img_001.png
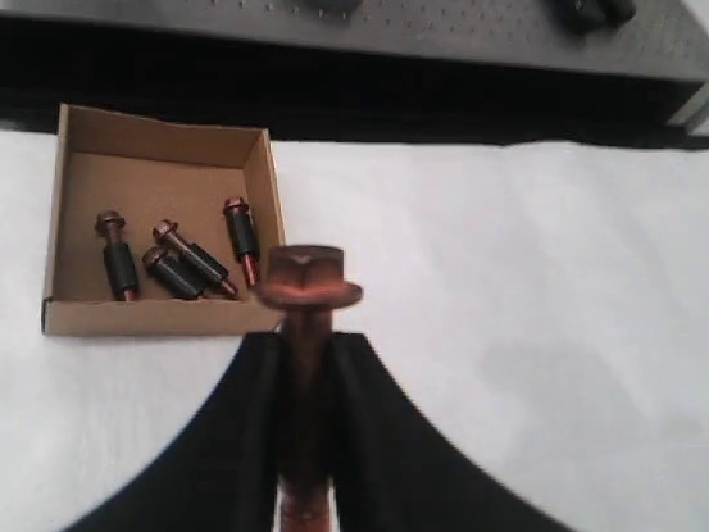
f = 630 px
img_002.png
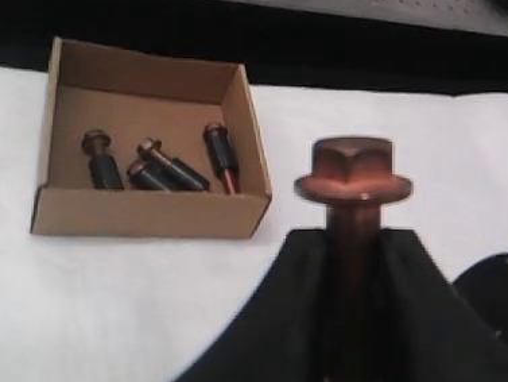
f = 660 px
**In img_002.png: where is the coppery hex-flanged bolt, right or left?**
right

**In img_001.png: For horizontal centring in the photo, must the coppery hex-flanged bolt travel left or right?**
right

